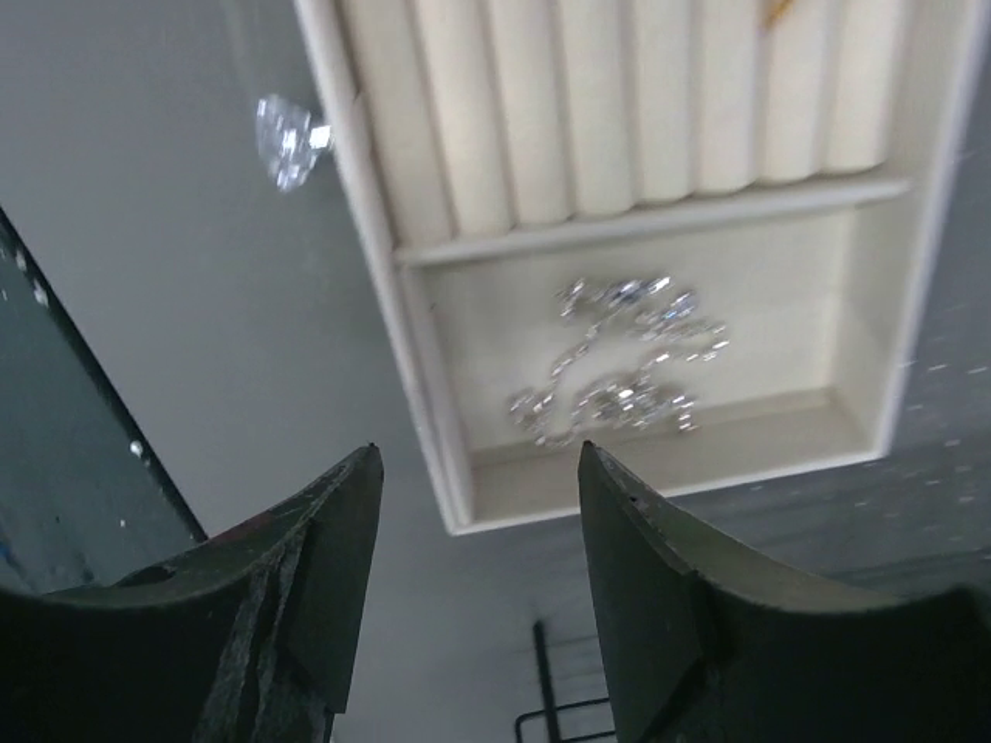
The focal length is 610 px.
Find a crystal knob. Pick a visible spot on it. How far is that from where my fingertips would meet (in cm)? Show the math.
Where the fingertips would meet: at (480, 459), depth ≈ 14.9 cm
Crystal knob: at (294, 143), depth ≈ 14.9 cm
Forward = object depth - fingertip depth = 14.9 - 14.9 = 0.0 cm
Right of the fingertips ≈ -4.6 cm
Down from the fingertips ≈ -7.8 cm
Total distance = sqrt(forward^2 + right^2 + down^2) = sqrt(0.0^2 + (-4.6)^2 + (-7.8)^2) = 9.1 cm
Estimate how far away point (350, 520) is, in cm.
11.4
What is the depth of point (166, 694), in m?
0.055
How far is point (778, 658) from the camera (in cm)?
5.0
